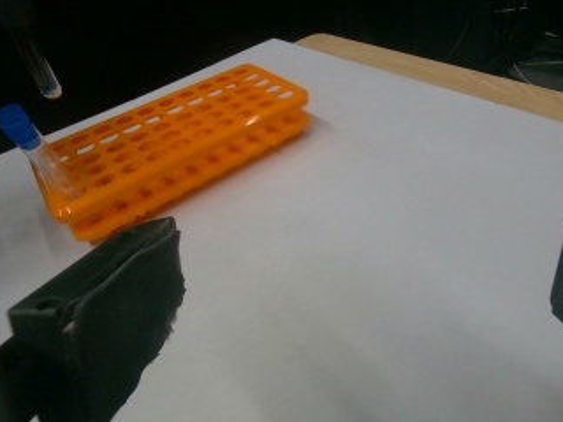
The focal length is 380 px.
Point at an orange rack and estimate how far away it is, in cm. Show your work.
Pixel: (157, 152)
Edges: (45, 203), (307, 95)
Size in pixels = sqrt((307 - 45)^2 + (203 - 95)^2) = 283 px
Real size: about 23.8 cm
Depth = focal length * real size / size in pixels = 380 * 23.8 / 283 = 32.0 cm
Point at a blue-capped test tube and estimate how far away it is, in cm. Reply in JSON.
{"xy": [14, 123], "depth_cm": 24.6}
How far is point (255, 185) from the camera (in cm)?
35.4
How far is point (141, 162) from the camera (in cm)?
31.8
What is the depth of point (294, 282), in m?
0.269
